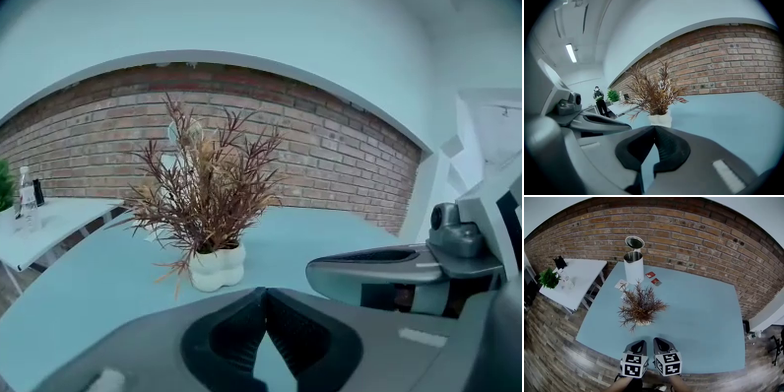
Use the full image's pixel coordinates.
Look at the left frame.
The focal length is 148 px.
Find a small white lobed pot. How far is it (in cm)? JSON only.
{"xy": [216, 266], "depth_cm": 21.3}
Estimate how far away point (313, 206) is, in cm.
84.8
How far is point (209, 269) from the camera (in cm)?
20.9
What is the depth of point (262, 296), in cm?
9.5
